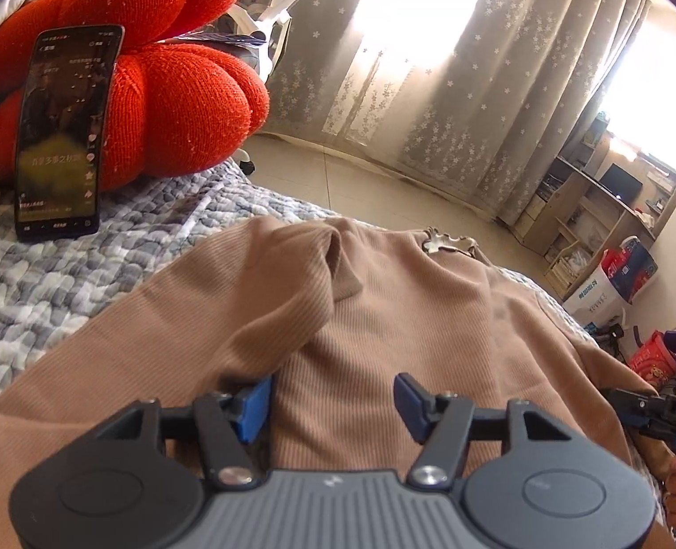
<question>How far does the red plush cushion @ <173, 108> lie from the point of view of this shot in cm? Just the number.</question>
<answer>22.3</answer>
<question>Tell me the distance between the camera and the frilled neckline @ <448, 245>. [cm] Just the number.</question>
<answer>36.3</answer>
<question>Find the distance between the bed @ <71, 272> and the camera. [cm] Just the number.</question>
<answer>16.6</answer>
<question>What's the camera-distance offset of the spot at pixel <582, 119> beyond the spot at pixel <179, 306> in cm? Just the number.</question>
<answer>159.9</answer>
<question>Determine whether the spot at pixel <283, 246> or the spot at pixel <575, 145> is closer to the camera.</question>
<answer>spot at pixel <283, 246></answer>
